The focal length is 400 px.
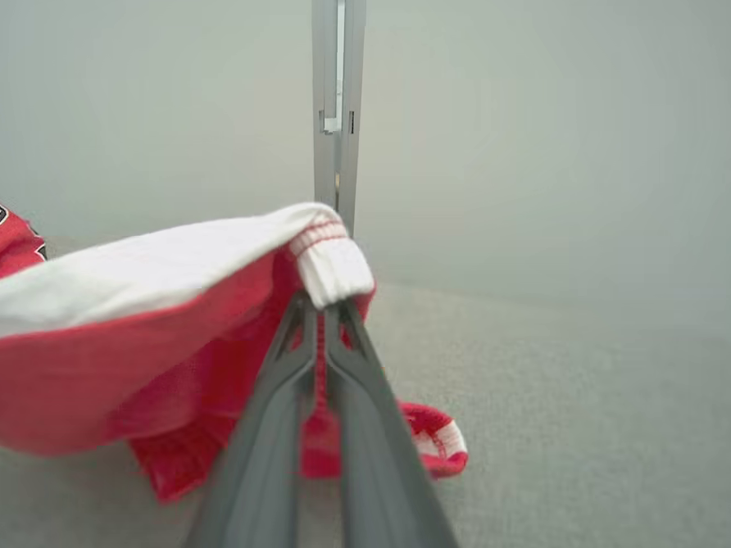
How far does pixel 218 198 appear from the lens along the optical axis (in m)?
0.761

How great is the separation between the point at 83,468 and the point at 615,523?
291 mm

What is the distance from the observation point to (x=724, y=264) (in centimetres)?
66.2

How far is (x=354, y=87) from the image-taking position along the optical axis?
0.629 m

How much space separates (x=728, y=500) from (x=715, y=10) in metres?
0.565

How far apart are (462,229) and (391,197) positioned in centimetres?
13.1

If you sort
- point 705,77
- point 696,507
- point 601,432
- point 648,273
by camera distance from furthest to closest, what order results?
point 648,273 > point 705,77 > point 601,432 > point 696,507

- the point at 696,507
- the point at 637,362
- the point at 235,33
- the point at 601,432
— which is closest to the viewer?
the point at 696,507

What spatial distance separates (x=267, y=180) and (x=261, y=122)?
0.340 feet

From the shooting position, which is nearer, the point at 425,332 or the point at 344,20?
the point at 425,332

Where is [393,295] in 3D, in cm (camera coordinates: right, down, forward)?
(2.7, 2.1, 39.8)

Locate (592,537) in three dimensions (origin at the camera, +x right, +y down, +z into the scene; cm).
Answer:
(11.3, 13.3, 21.8)

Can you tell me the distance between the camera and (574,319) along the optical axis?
388 millimetres

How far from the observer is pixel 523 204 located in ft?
2.210

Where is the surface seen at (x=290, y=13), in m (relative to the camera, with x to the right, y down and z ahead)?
(-0.110, -0.391, 0.584)

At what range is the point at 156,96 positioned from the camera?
67.7cm

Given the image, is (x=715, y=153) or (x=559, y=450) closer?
(x=559, y=450)

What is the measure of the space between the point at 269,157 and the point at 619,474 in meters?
0.639

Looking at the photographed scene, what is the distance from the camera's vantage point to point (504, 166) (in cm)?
65.0

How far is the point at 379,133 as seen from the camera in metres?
0.658

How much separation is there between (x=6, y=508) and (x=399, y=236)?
63.9cm

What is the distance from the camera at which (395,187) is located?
2.296ft

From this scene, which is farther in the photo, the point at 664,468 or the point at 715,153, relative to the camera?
the point at 715,153
